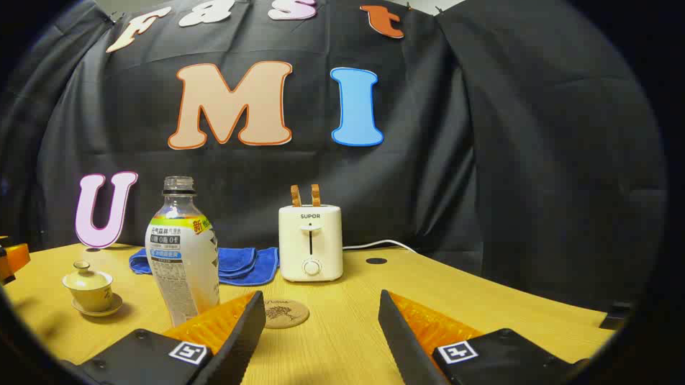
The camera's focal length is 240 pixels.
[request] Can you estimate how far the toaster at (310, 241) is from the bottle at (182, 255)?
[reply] Approx. 12.3 inches
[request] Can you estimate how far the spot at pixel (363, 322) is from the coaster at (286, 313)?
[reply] Approx. 4.4 inches
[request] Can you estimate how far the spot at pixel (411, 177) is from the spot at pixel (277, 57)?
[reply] Approx. 24.7 inches
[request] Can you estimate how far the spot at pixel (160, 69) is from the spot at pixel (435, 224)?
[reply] Approx. 45.6 inches
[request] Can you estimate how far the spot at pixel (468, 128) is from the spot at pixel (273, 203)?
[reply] Approx. 29.8 inches
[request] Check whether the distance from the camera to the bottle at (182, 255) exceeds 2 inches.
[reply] Yes
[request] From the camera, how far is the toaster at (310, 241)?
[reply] Approx. 16.7 inches
